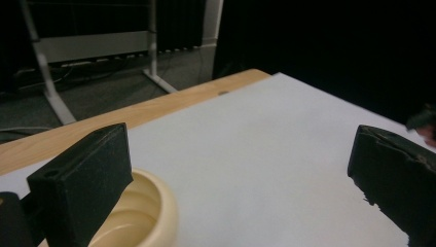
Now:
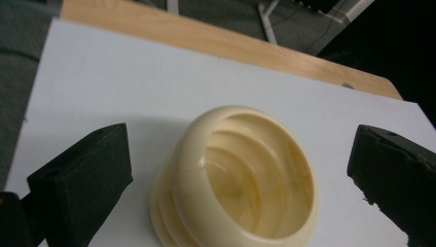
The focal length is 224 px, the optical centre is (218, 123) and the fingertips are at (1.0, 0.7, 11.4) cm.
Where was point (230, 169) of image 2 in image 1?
[137, 221]
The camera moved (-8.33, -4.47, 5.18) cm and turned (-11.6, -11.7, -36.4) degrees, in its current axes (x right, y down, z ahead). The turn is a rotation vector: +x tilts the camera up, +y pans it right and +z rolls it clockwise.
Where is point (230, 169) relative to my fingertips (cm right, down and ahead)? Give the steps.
Same point in image 1: (137, 221)
Lens distortion: small
Corrected for the turn = (137, 221) rotated by (11.6, 11.7, 36.4) degrees = (161, 123)
Disparity in x = 161 - 230 = -69 px
Pixels from centre = 161 - 218 = -57 px
Depth = (focal length × move right - pixels from centre × move ahead) / disparity = (224 × (-8.33) - (-57) × 5.18) / (-69) = (-1865.92 - (-295.26)) / (-69) = -1570.66 / (-69) = 22.8 cm
Right of the camera = (x - centre x) × depth / focal length = (230 - 218) × 22.8 / 224 = 1.2 cm
Down from the camera = (y - centre y) × depth / focal length = (169 - 123) × 22.8 / 224 = 4.7 cm
Offset = (right, down, depth) - fingertips = (1.2, 4.7, 22.8) - (1.0, 0.7, 11.4) = (0.2, 4.0, 11.4) cm
Between the fingers? no
